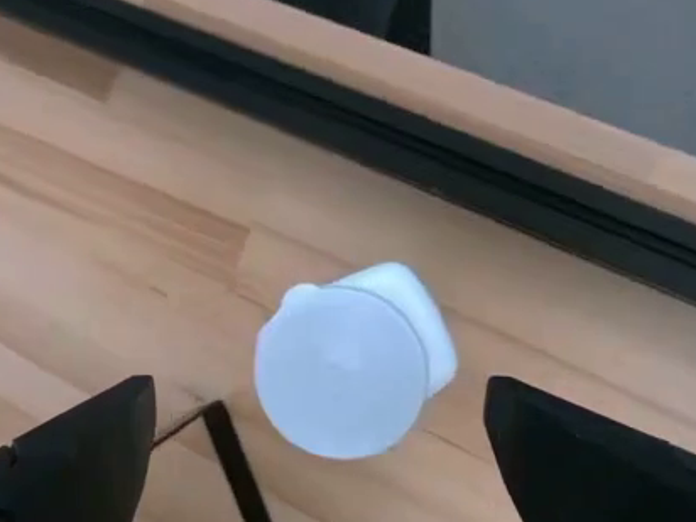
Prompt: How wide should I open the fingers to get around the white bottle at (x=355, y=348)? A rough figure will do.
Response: Something like 5 centimeters.

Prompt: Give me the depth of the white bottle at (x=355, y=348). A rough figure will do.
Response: Its depth is about 12 centimeters.

